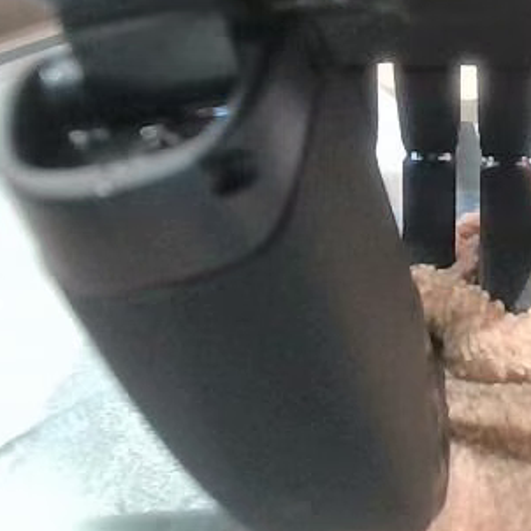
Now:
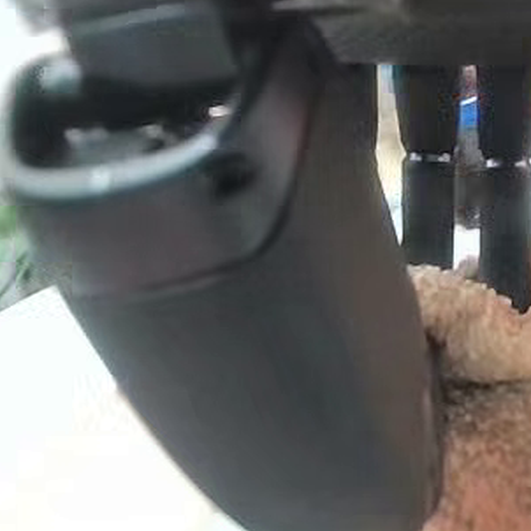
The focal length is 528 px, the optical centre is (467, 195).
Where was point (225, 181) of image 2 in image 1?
on the gripper
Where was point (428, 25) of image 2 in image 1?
on the gripper
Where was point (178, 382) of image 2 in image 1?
on the gripper
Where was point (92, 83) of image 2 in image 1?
on the gripper
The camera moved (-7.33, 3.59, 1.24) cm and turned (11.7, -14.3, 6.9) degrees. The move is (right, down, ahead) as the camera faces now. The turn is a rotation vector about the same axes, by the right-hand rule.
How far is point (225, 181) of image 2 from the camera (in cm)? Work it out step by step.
Match in image 1: it moves with the camera, so can't triangulate
Depth: about 4.8 cm
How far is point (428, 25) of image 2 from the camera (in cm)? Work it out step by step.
Match in image 1: it moves with the camera, so can't triangulate
Depth: about 6.0 cm
